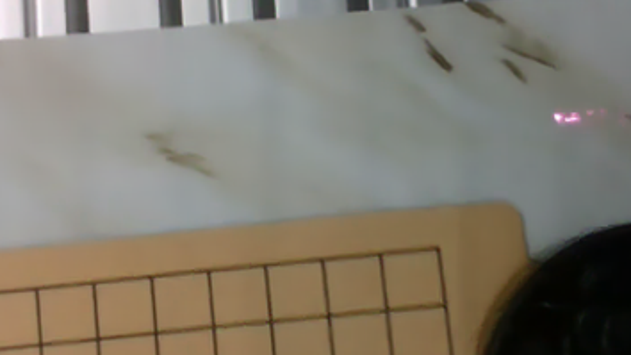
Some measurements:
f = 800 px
- estimated depth of the point at x=314, y=273: 32.8 cm.
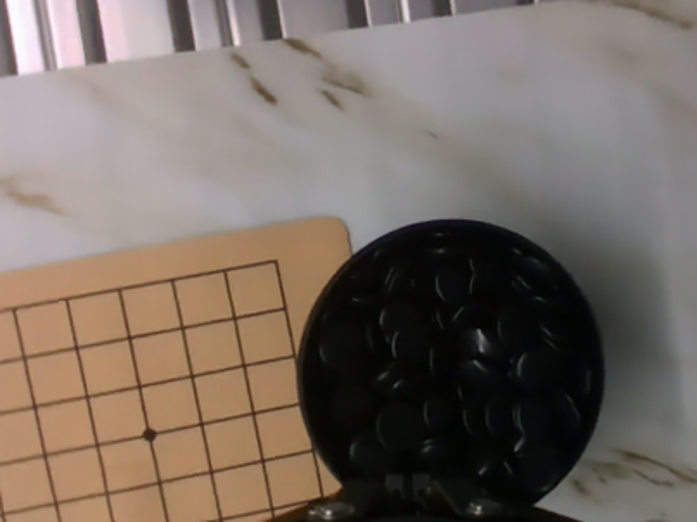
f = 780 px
- estimated depth of the point at x=320, y=31: 36.1 cm.
